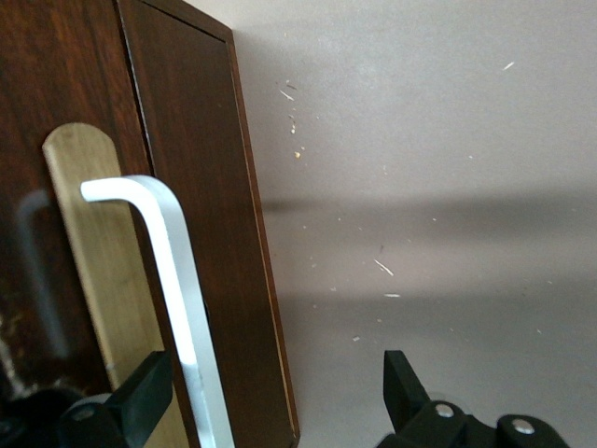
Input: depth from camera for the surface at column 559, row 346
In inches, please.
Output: 10 in
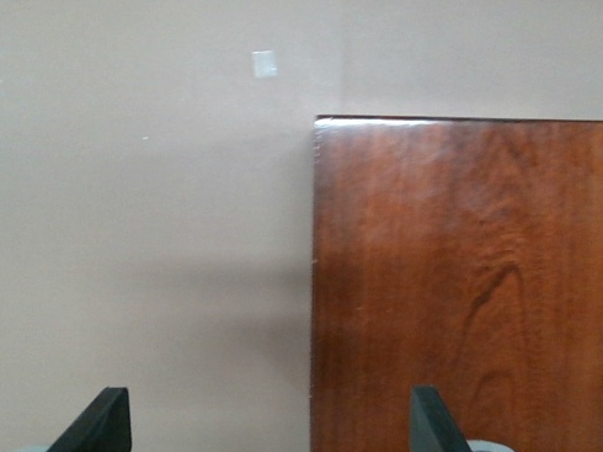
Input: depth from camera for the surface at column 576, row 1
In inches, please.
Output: 21 in
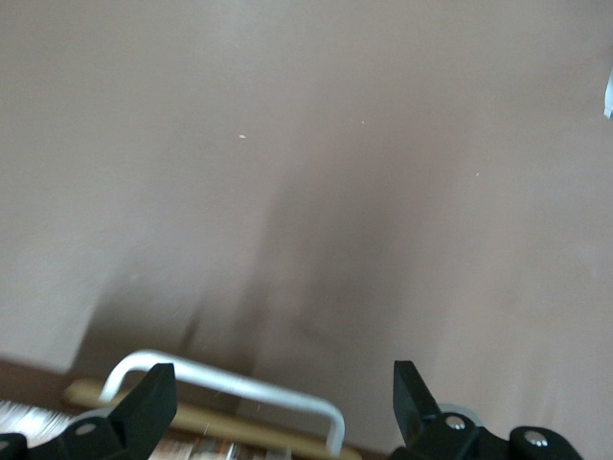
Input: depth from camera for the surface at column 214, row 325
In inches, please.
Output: 16 in
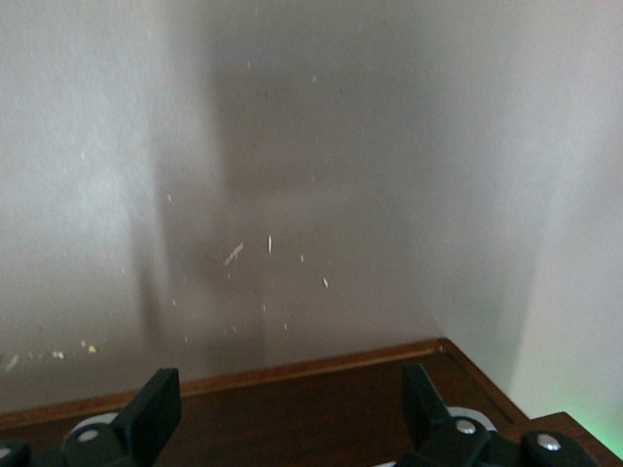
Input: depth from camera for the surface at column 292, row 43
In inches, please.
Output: 8 in
